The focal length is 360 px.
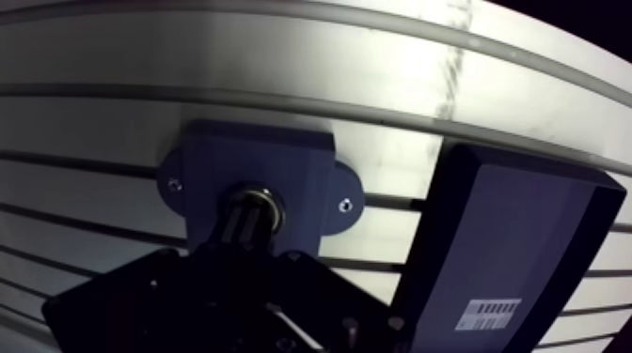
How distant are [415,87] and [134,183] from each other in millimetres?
173

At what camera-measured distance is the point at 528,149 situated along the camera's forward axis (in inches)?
7.62

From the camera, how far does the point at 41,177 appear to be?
205 millimetres

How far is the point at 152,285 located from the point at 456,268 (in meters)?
0.192

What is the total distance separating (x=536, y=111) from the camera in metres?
0.179

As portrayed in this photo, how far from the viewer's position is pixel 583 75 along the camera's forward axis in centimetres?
17.1

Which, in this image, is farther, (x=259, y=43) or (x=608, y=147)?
(x=608, y=147)

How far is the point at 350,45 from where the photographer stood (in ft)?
0.548

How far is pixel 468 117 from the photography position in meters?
0.183

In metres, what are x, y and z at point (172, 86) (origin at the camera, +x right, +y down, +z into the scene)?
(-0.077, -0.055, 0.182)

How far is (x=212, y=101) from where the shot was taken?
0.185m

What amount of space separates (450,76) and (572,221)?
145 mm

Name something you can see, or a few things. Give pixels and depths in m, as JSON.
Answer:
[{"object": "shallow dark tray", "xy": [527, 235], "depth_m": 0.213}, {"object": "white printed label", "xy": [487, 313], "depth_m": 0.249}]

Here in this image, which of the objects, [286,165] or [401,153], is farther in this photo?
[401,153]

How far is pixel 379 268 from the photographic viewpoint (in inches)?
9.31

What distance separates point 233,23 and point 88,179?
0.139 metres

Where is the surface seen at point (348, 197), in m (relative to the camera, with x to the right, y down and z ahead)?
(0.020, 0.006, 0.197)
